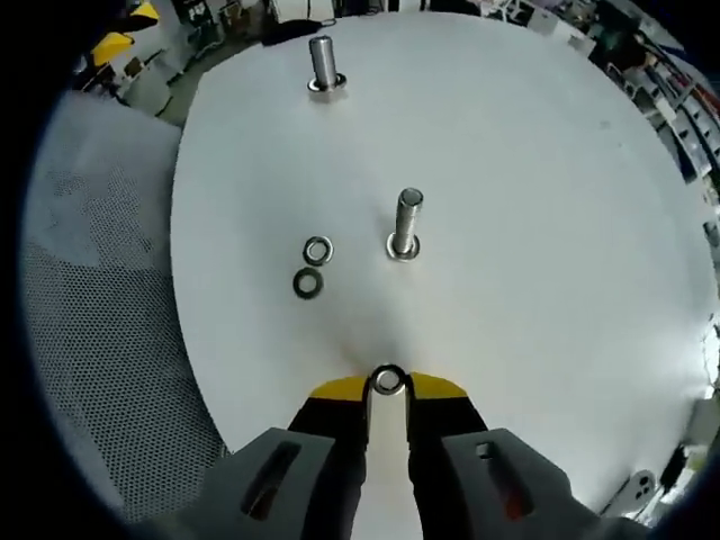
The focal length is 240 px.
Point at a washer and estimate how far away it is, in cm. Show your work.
Position in the image: (316, 261)
Endpoints: (318, 236), (318, 266)
Span in pixels = 266 − 236 = 30 px
True span ≈ 1.9 cm
Distance from the camera = focal length × true span / span in pixels = 240 × 1.9 / 30 = 15.2 cm
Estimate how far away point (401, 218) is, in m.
0.099
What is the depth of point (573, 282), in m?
0.136
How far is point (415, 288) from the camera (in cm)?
13.9
